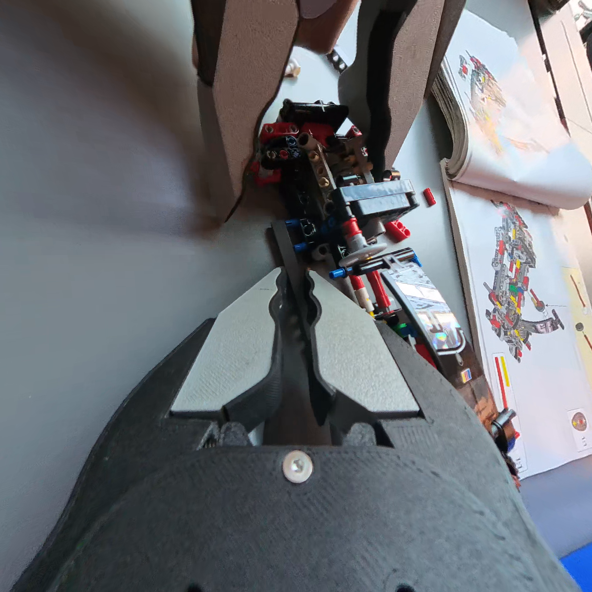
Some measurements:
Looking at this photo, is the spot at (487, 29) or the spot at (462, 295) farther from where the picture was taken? The spot at (487, 29), by depth.
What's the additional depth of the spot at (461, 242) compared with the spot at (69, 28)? The spot at (461, 242) sits 77 millimeters further back.
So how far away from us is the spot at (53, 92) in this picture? 127 millimeters from the camera.
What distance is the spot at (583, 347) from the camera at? 253 millimeters from the camera.
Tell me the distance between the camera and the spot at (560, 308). Approximately 251 millimeters.
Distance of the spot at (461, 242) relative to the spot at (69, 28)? About 296 millimeters.
